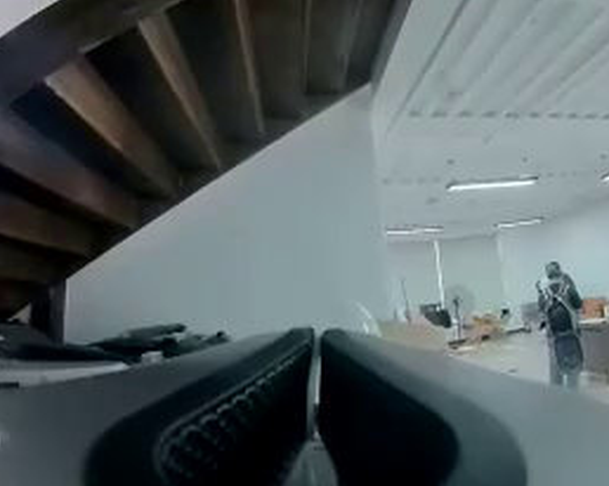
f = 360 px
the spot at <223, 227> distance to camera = 1901 millimetres
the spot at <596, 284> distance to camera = 4339 millimetres
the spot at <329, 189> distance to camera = 1989 millimetres
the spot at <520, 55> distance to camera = 1823 millimetres
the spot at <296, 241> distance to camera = 1941 millimetres
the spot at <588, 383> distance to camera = 3646 millimetres
